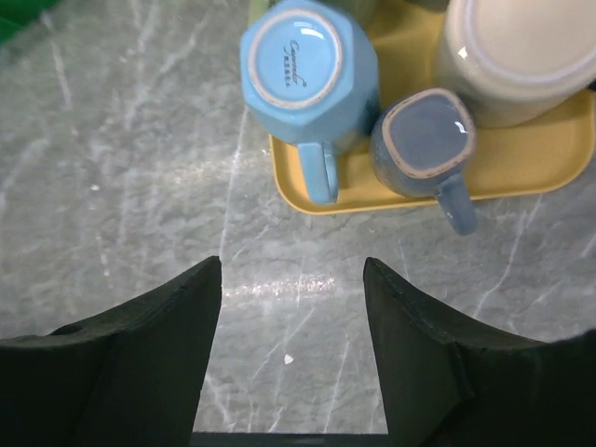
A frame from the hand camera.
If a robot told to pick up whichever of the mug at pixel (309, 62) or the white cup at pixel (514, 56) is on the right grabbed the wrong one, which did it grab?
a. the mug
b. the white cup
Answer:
a. the mug
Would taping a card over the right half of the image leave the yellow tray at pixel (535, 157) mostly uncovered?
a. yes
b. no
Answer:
b. no
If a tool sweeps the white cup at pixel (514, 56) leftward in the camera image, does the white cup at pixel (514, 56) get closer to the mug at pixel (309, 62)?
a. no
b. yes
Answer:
b. yes
